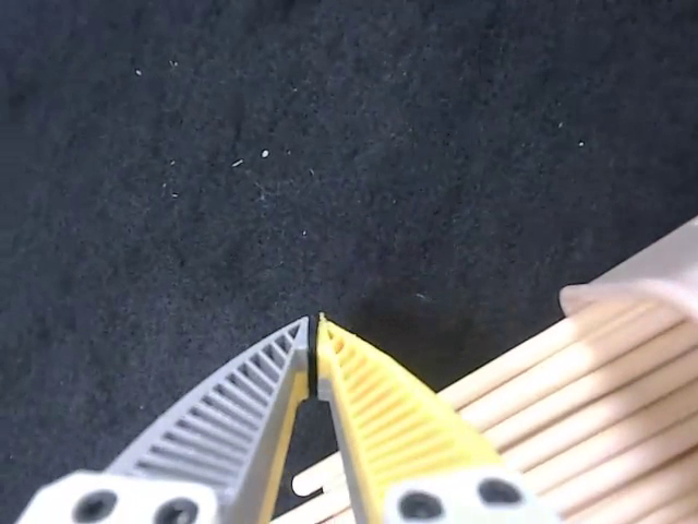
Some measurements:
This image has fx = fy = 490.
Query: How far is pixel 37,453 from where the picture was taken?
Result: It's roughly 154 mm from the lens.
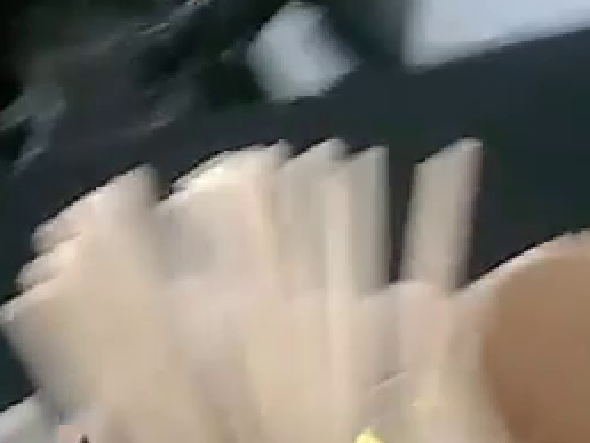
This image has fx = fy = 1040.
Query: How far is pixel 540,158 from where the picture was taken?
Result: It's roughly 502 mm from the lens.
